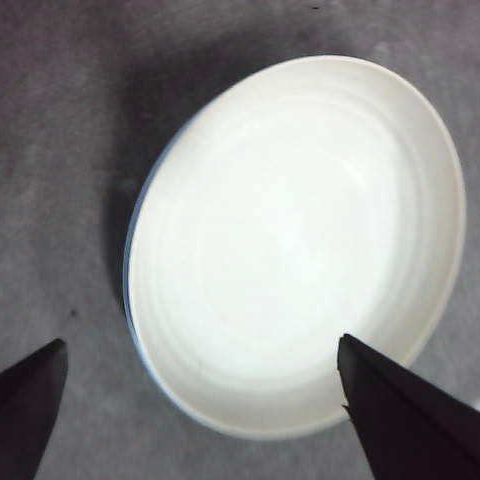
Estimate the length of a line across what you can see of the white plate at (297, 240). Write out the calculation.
Physical span ≈ 21.0 cm
Edge pixels: (148, 369), (442, 121)
Apparent span = sqrt((442 - 148)^2 + (369 - 121)^2) = 385 px
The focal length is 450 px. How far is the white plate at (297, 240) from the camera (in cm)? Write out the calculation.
Distance from the camera = focal length * physical span / apparent span = 450 * 21.0 / 385 = 24.5 cm
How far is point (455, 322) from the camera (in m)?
0.351
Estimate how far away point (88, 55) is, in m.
0.205
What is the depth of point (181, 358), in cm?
24.2
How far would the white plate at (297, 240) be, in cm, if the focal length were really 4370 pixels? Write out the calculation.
Distance from the camera = focal length * physical span / apparent span = 4370 * 21.0 / 385 = 238.4 cm
